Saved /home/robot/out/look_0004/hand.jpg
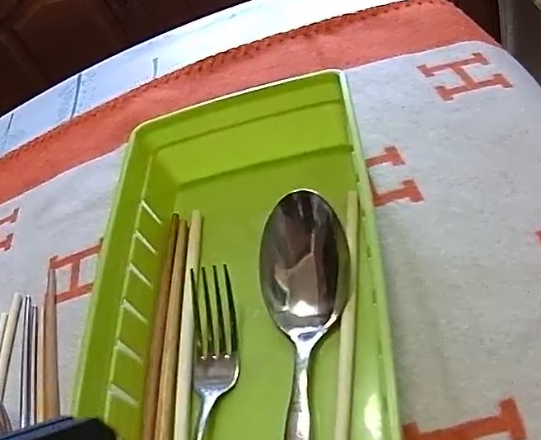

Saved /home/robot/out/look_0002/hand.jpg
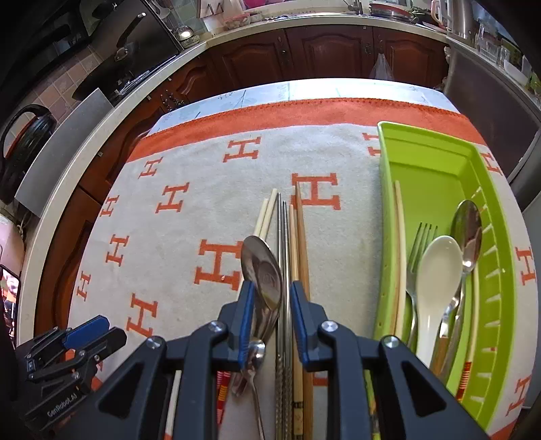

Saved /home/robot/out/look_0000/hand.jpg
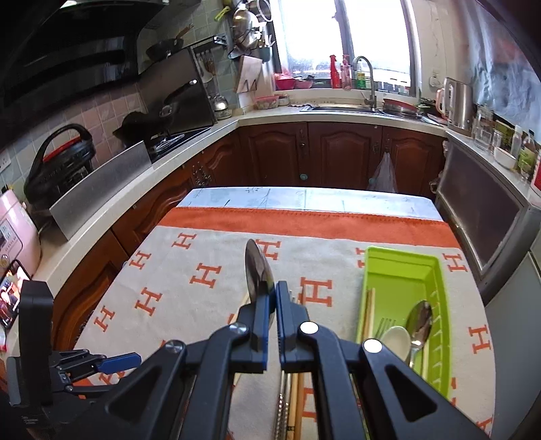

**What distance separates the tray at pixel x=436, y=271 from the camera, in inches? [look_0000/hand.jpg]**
8.6 in

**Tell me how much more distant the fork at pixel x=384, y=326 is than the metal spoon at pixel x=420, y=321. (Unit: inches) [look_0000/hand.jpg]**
1.2 in

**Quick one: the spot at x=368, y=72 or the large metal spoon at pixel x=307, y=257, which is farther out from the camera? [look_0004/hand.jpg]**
The spot at x=368, y=72

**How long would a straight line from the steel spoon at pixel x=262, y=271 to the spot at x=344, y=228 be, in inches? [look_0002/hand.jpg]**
3.2 in

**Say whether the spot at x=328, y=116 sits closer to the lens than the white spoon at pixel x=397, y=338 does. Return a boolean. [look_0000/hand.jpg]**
False

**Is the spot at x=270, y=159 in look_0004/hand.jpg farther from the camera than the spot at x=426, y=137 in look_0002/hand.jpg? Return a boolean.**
True

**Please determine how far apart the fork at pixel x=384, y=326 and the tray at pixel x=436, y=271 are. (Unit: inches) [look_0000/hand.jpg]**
4.3 in

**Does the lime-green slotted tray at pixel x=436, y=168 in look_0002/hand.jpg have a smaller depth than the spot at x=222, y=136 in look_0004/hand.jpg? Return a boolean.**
True

